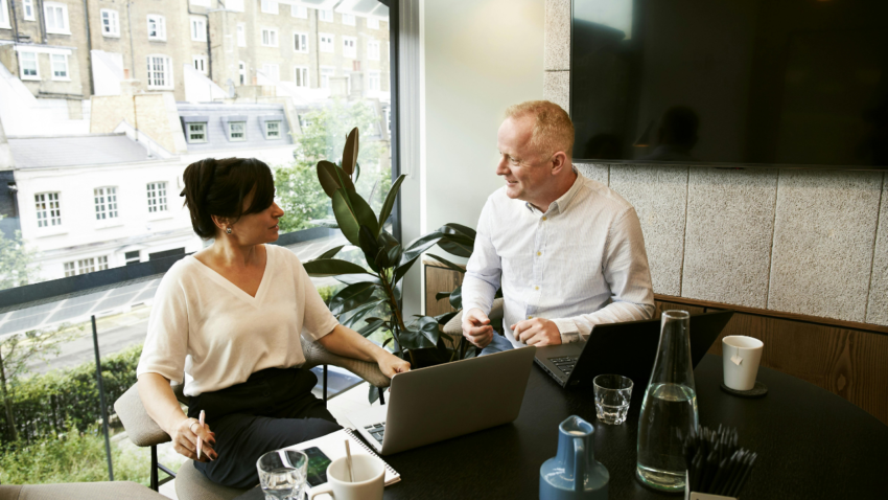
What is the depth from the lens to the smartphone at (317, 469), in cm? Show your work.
Edge pixels: (313, 446), (317, 485)
Actual size across the line of sight ≈ 6.7 cm
Size in pixels = √((317 − 313)² + (485 − 446)²) = 39 px
Focal length ≈ 590 px
Depth = focal length × actual size / size in pixels = 590 × 6.7 / 39 = 101.4 cm
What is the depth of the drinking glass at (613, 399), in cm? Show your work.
Edge pixels: (613, 374), (613, 424)
Actual size across the line of sight ≈ 10.3 cm
Size in pixels = 424 − 374 = 50 px
Depth = focal length × actual size / size in pixels = 590 × 10.3 / 50 = 121.5 cm
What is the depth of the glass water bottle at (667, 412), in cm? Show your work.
Edge pixels: (688, 312), (652, 489)
Actual size across the line of sight ≈ 29.2 cm
Size in pixels = √((688 − 652)² + (489 − 312)²) = 181 px
Depth = focal length × actual size / size in pixels = 590 × 29.2 / 181 = 95.2 cm
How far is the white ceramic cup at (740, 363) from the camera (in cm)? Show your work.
Edge pixels: (742, 335), (742, 391)
Actual size across the line of sight ≈ 12.7 cm
Size in pixels = 391 − 335 = 56 px
Depth = focal length × actual size / size in pixels = 590 × 12.7 / 56 = 133.8 cm
